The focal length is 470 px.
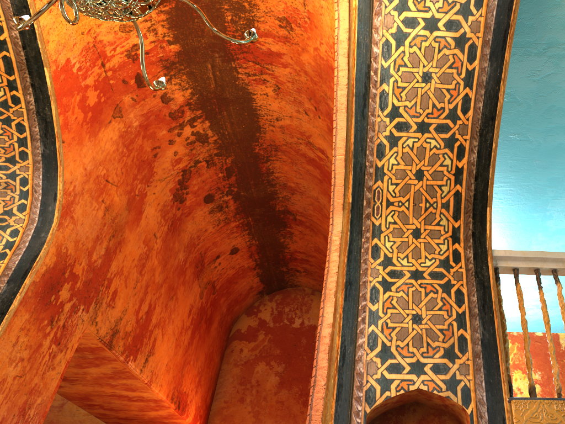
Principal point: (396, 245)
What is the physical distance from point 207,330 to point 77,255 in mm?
3185

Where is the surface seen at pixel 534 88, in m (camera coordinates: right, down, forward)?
(1.15, -1.33, 3.97)

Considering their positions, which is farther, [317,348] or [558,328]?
[558,328]

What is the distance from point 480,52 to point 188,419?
222 inches

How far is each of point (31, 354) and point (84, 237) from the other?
0.96m

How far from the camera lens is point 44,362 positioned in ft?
11.0

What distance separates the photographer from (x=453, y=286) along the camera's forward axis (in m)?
3.34

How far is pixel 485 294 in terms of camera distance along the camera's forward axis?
3320 millimetres

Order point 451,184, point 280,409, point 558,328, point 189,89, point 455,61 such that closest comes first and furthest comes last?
point 455,61
point 451,184
point 189,89
point 280,409
point 558,328

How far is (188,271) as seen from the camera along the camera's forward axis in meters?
5.85

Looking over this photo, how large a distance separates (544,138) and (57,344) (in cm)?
436

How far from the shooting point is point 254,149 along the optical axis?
558 centimetres

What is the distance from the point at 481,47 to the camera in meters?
3.27

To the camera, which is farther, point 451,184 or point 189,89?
point 189,89

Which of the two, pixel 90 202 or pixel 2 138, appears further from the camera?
pixel 90 202

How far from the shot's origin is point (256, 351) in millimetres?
7540

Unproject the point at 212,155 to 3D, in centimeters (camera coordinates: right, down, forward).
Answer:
(-211, -103, 535)

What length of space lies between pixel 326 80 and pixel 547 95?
198cm

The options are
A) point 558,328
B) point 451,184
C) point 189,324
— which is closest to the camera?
point 451,184

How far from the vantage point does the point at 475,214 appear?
11.8ft

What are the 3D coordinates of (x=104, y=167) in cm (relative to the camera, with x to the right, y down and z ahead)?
(-246, -66, 395)

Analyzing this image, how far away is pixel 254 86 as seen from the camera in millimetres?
4895

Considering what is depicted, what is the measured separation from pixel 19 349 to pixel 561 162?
183 inches
